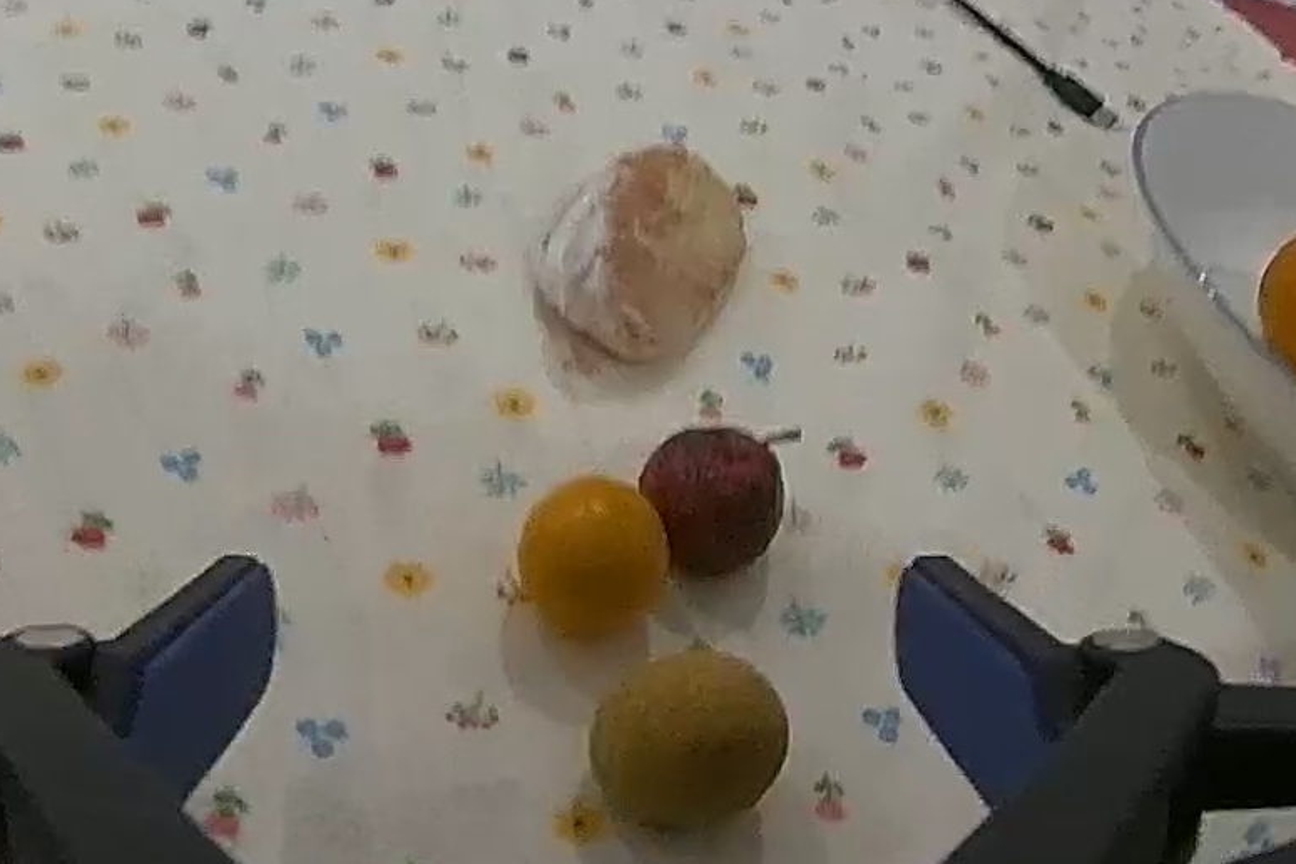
What's the yellow-green round fruit at column 693, row 731's width, in millimeters? A rough figure will do.
28

What's the round yellow-brown fruit at column 591, row 557's width, in millimeters? A rough figure will do.
23

The round yellow-brown fruit at column 591, row 557 is how far from the camera, in millimeters? A rough figure will do.
187

